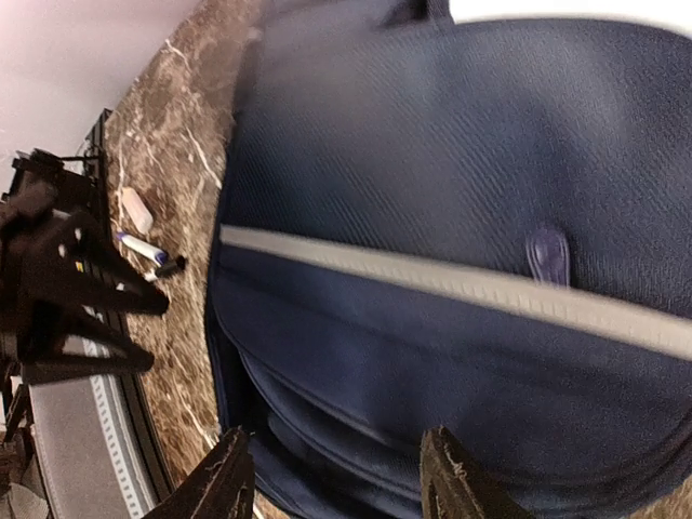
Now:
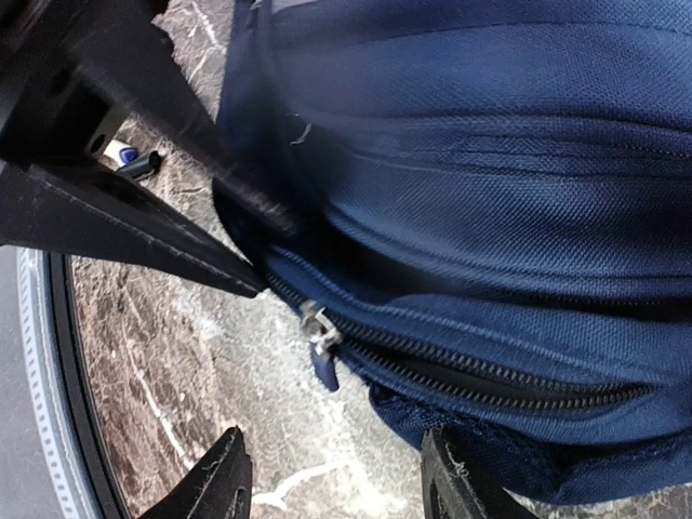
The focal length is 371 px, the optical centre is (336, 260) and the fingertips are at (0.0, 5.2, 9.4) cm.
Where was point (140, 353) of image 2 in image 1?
[186, 393]
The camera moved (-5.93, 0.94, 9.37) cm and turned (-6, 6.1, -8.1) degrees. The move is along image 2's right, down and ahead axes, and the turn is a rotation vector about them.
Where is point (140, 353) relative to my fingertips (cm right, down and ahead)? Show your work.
Same point in image 1: (186, 393)
Lens distortion: too large to triangulate
Estimated depth: about 19.9 cm
Right of the camera: about -11.9 cm
Down from the camera: about 5.6 cm
Offset = (right, down, depth) - fingertips = (-11.9, 5.6, 19.9) - (0.0, 5.2, 9.4) = (-11.9, 0.4, 10.5) cm
Is that point where the fingertips would close? no
